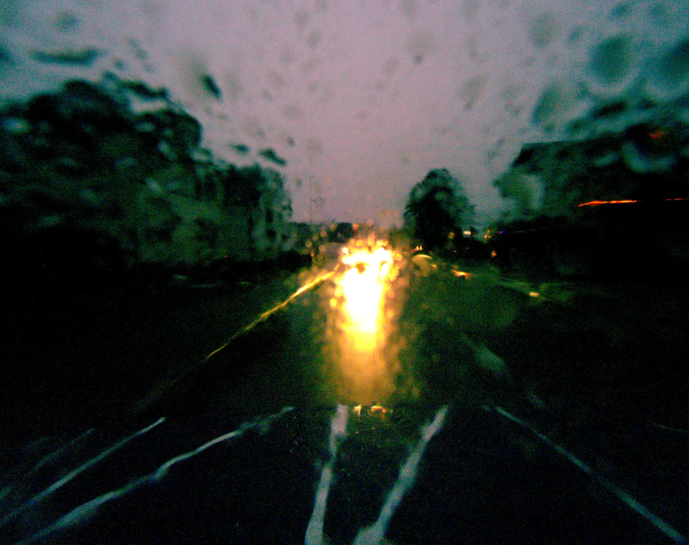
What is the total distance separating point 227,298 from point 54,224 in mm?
8968

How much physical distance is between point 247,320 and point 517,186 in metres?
33.5

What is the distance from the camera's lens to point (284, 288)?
43.2 feet

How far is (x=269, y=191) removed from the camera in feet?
97.7

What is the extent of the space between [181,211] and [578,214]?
2634 cm

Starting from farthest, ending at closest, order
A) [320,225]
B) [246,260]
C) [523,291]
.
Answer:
1. [320,225]
2. [246,260]
3. [523,291]

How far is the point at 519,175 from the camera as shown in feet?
100

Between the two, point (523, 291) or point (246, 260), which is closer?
point (523, 291)

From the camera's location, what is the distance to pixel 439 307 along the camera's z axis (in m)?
8.60

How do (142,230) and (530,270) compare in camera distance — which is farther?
(530,270)

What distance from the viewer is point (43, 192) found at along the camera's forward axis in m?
12.5

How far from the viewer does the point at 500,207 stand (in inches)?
784

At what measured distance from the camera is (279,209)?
33458 millimetres

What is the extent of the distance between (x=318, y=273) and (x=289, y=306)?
1150 cm

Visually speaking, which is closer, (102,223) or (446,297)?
(446,297)

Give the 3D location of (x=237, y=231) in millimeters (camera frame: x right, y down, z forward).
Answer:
(-9849, -3756, 27498)

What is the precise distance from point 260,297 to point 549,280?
514 inches

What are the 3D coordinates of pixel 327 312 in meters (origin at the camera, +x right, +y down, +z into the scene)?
(-0.49, 1.10, 8.48)

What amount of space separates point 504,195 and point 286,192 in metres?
24.6

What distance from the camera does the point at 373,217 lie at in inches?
952

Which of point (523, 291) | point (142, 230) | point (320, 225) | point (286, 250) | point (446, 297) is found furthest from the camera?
point (320, 225)

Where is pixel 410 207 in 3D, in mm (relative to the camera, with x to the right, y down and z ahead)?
(14329, -14175, 65771)

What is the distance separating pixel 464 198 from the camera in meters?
56.3
